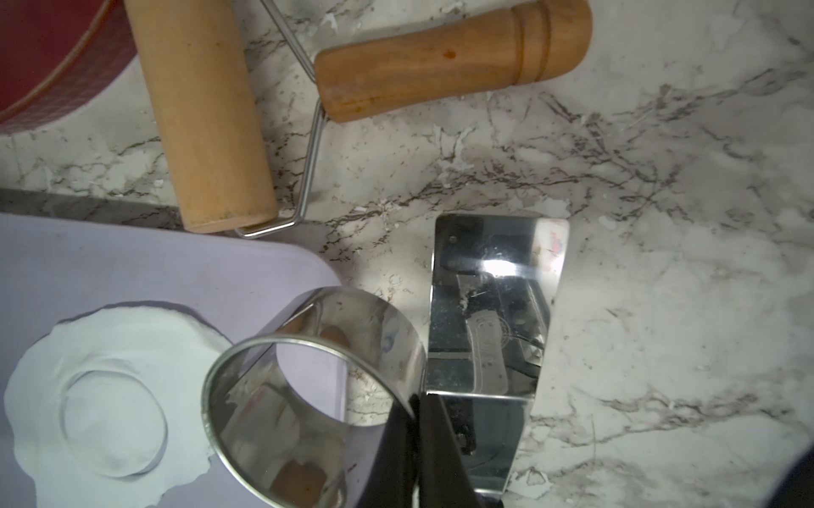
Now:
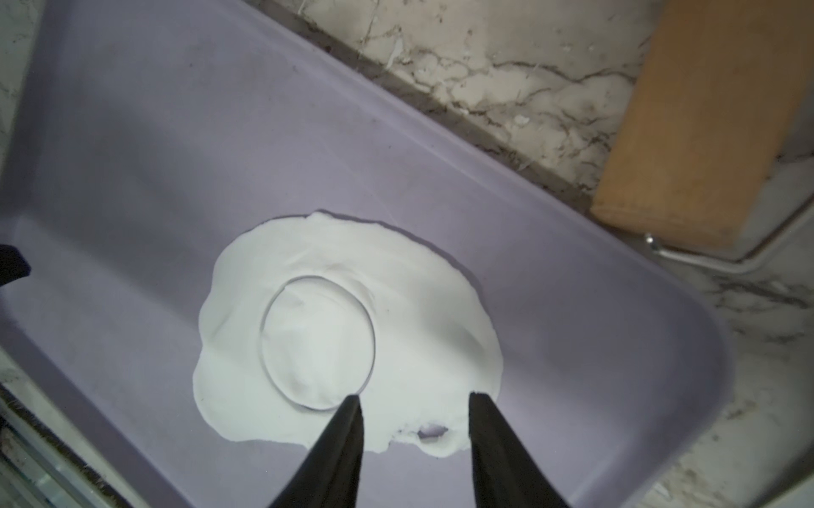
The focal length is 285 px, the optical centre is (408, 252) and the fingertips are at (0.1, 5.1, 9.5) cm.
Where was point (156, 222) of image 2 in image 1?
out of view
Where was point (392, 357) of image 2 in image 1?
[171, 397]
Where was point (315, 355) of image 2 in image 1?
[117, 432]
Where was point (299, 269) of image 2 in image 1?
[64, 376]
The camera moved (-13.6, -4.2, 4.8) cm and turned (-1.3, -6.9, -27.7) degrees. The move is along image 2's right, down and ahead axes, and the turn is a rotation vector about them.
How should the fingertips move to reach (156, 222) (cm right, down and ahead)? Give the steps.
Match in image 1: out of view, so can't triangulate
Depth ≈ 17.2 cm
Right of the camera = (x - centre x) · depth / focal length = (156 - 408) · 17.2 / 285 = -15.2 cm
Down from the camera = (y - centre y) · depth / focal length = (222 - 252) · 17.2 / 285 = -1.8 cm
From the fingertips = (right, down, depth) - fingertips = (-15.2, -1.8, 17.2) - (0.1, 5.1, 9.5) = (-15.3, -6.9, 7.7) cm
Would closing now pinch that exact spot? no
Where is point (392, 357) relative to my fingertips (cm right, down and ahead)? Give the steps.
Match in image 1: (171, 397)
Lens distortion: small
With the camera's turn undone = (171, 397) rotated by (1.3, 6.9, 27.7) degrees = (191, 270)
Shift in x = 191 - 392 = -201 px
Pixels from centre = 191 - 408 = -217 px
Depth = (focal length · move right - pixels from centre · move ahead) / shift = (285 · (-13.6) - (-217) · 4.8) / (-201) = (-3876 - (-1041.6)) / (-201) = -2834.4 / (-201) = 14.1 cm
Right of the camera ≈ -0.8 cm
Down from the camera ≈ 4.9 cm
From the fingertips = (right, down, depth) - fingertips = (-0.8, 4.9, 14.1) - (0.1, 5.1, 9.5) = (-0.9, -0.2, 4.6) cm
Would closing now pinch that exact spot? no
